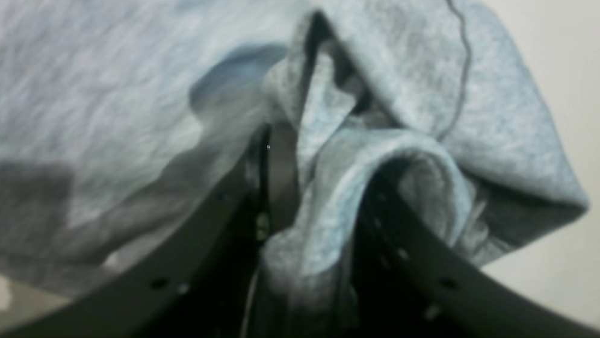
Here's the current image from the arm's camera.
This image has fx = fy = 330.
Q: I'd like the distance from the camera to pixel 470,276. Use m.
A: 0.058 m
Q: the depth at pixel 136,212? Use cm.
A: 13.4 cm
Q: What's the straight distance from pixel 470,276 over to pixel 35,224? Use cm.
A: 14.1 cm
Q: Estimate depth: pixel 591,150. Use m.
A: 0.287 m
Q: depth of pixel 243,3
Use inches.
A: 5.6 in
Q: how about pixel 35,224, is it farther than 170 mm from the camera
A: Nope
